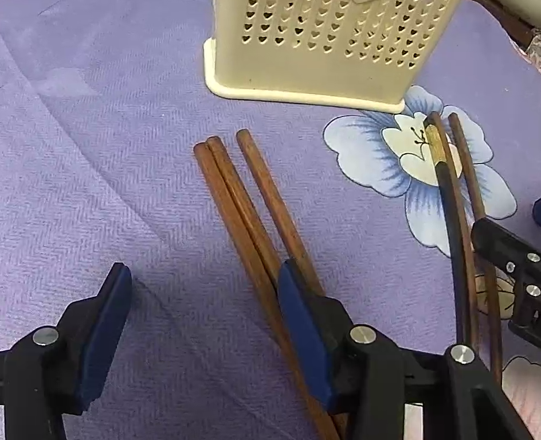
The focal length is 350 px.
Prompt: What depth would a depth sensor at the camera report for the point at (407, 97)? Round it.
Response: about 9 inches

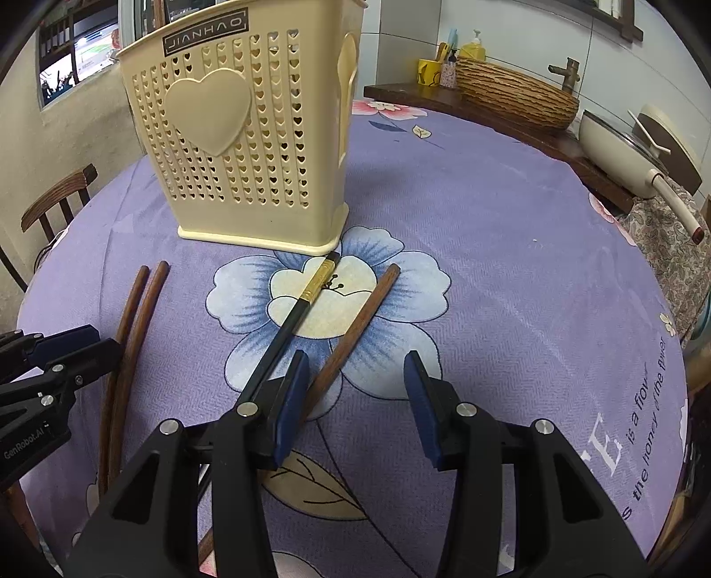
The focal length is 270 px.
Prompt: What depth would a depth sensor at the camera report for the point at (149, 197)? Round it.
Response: about 9 inches

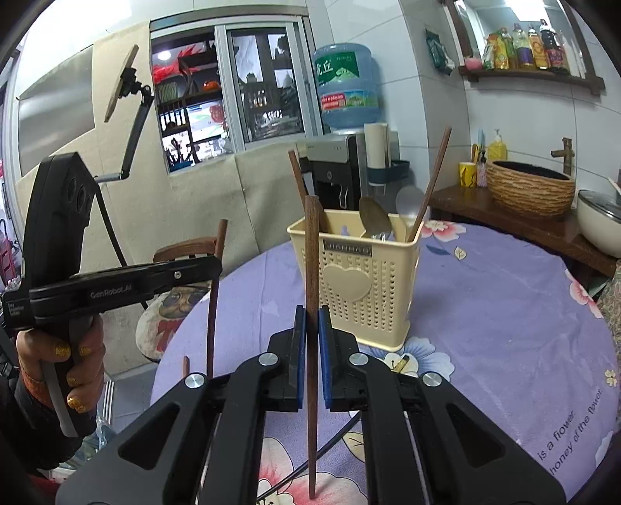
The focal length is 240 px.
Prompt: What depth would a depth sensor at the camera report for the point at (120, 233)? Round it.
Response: about 32 inches

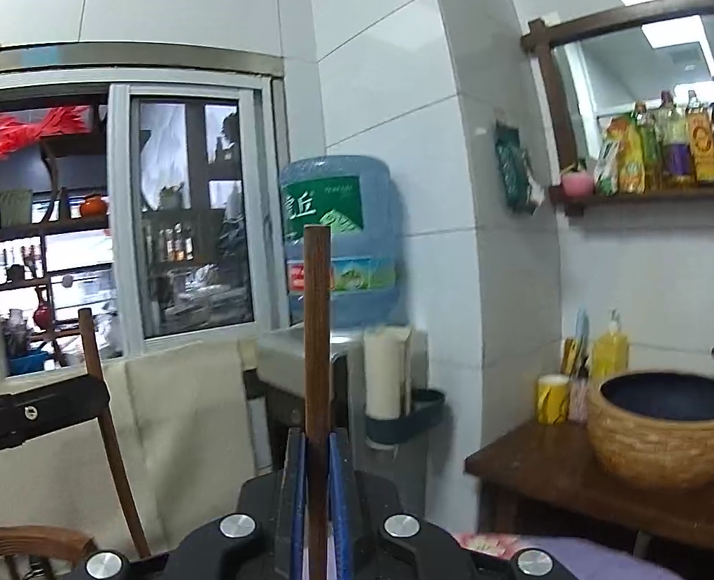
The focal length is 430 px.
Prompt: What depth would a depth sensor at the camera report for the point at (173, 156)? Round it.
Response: about 41 inches

